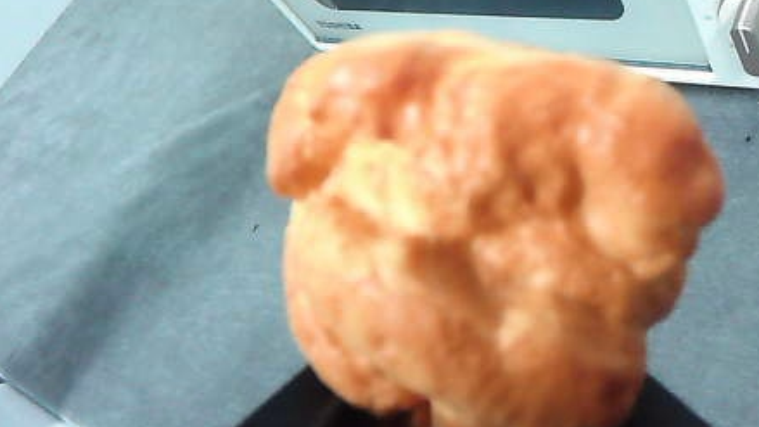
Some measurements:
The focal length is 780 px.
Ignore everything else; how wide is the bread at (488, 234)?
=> 4.7 cm
